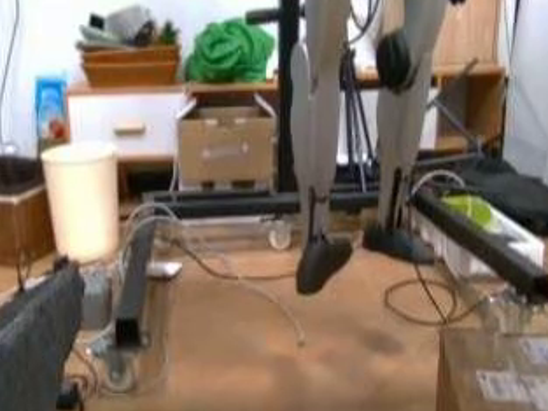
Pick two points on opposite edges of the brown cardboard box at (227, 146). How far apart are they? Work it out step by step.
Physical size: about 34.9 cm
Edges: (179, 146), (274, 146)
Apparent size = 274 - 179 = 95 px
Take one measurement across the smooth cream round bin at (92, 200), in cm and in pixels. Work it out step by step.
Physical size: about 21.4 cm
Edges: (49, 208), (117, 197)
Apparent size = sqrt((117 - 49)^2 + (208 - 197)^2) = 69 px
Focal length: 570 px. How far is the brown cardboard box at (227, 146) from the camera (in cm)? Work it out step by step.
Distance from the camera = focal length * physical size / apparent size = 570 * 34.9 / 95 = 209.4 cm
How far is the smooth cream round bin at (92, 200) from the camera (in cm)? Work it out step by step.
Distance from the camera = focal length * physical size / apparent size = 570 * 21.4 / 69 = 176.8 cm
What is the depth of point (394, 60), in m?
1.20
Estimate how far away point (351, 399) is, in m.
1.23
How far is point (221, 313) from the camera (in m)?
1.58
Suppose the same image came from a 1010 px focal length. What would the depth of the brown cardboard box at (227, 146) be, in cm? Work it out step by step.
Distance from the camera = focal length * physical size / apparent size = 1010 * 34.9 / 95 = 371.0 cm
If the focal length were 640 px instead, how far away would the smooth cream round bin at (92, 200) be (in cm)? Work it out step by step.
Distance from the camera = focal length * physical size / apparent size = 640 * 21.4 / 69 = 198.5 cm
